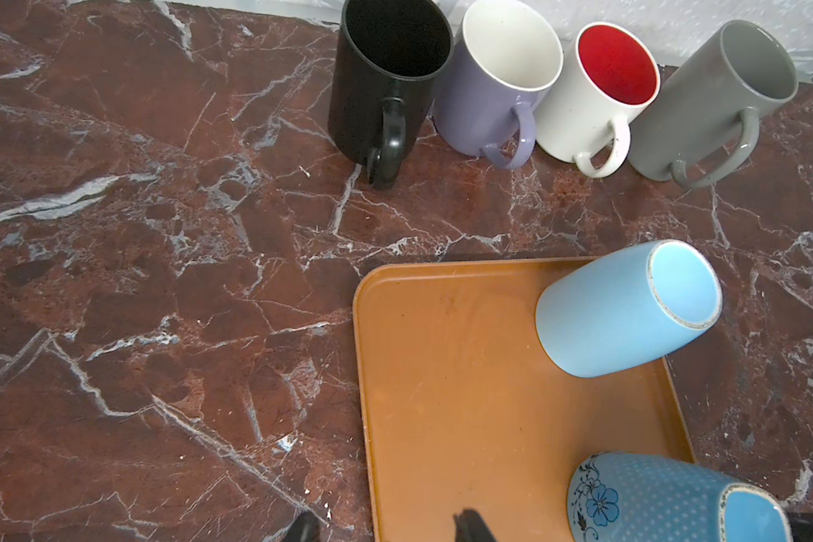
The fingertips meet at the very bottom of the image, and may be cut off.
Input: Camera distance of the dotted blue mug near (653, 519), in centimetres?
Output: 24.9 cm.
Input: In image terms, is the dotted blue mug near (653, 519) left of the end effector?
Output: No.
